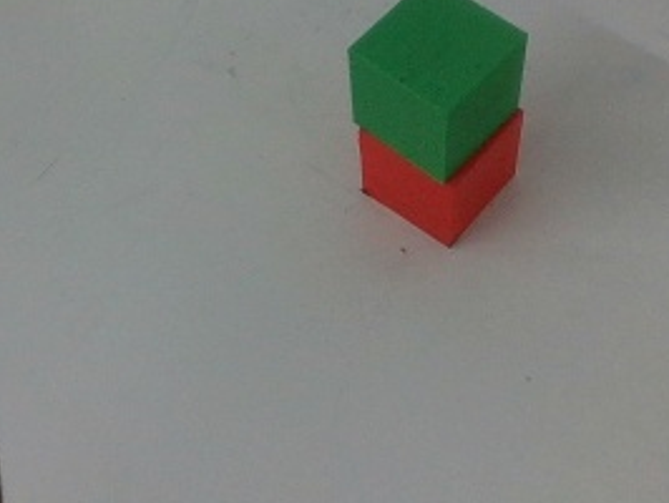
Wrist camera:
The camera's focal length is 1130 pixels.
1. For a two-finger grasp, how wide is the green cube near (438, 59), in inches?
About 2.6 inches across.
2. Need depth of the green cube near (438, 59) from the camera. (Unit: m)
The green cube near (438, 59) sits about 0.431 metres away.
